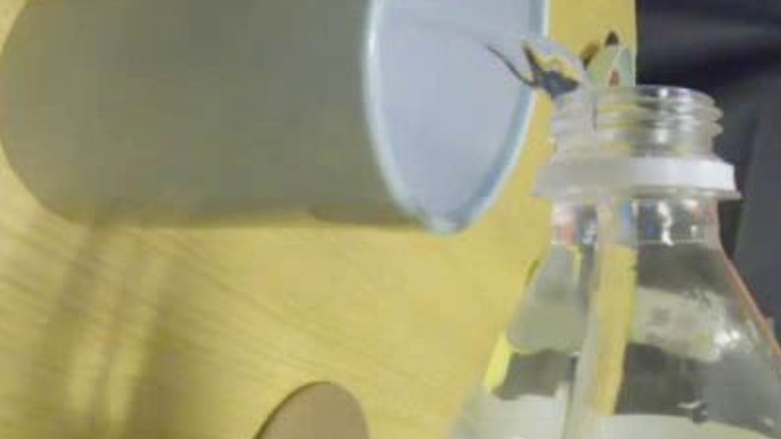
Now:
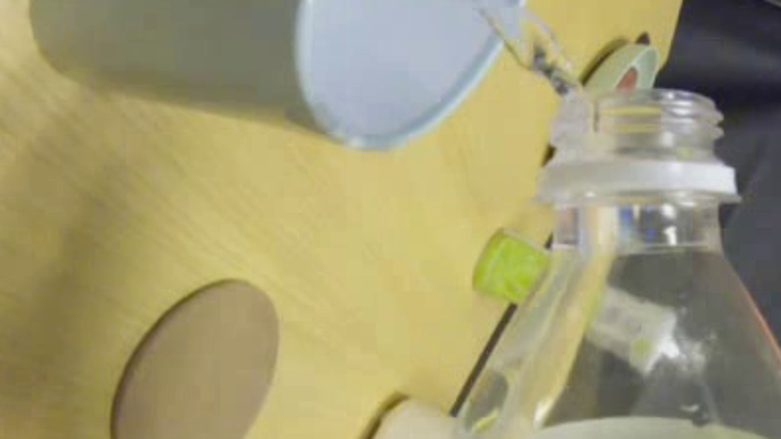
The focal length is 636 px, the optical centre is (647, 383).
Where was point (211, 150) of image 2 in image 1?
[253, 263]
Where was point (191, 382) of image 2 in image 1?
out of view
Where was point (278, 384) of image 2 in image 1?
out of view
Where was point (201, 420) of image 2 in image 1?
out of view
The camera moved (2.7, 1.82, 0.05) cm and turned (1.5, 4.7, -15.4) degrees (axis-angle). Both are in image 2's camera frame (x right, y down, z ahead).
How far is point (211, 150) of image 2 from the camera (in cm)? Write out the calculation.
In image 1: (253, 263)
Lens distortion: too large to triangulate
Estimated depth ≈ 19.8 cm
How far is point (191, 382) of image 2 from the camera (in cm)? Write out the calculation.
In image 1: out of view, so can't triangulate
Estimated depth ≈ 26.5 cm
